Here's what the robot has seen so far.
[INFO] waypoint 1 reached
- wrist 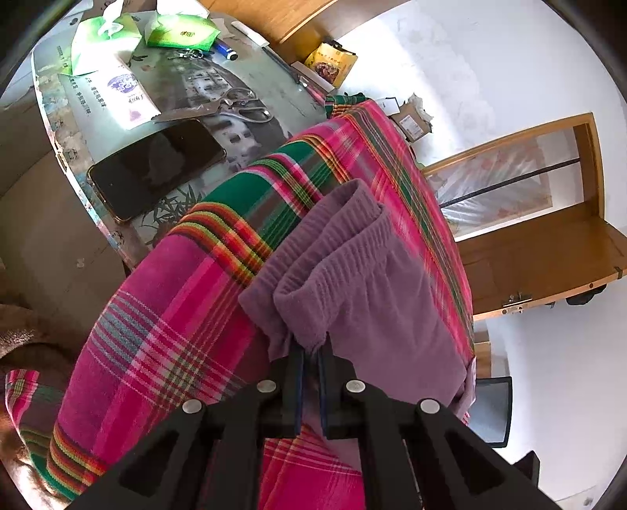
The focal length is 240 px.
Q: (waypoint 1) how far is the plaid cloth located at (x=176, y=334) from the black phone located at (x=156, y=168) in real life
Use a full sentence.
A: The Euclidean distance from the black phone located at (x=156, y=168) to the plaid cloth located at (x=176, y=334) measures 20.0 centimetres.
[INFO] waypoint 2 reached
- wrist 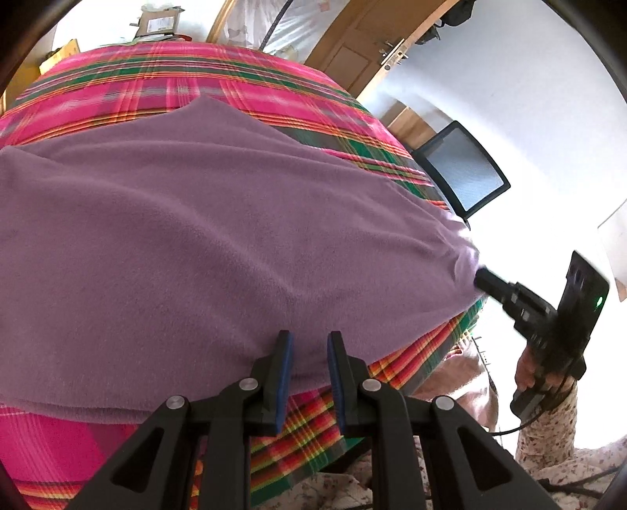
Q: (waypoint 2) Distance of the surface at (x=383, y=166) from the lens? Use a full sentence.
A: The camera's distance to the surface at (x=383, y=166) comes out to 31.9 centimetres.
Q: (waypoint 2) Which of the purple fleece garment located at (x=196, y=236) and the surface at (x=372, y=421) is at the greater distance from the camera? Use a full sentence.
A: Comparing the purple fleece garment located at (x=196, y=236) with the surface at (x=372, y=421), the object at greater depth is the purple fleece garment located at (x=196, y=236).
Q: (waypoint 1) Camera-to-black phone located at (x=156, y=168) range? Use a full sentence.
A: The black phone located at (x=156, y=168) lies at roughly 19.4 centimetres from the camera.
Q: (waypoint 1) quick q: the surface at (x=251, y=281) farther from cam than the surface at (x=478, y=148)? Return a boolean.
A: false
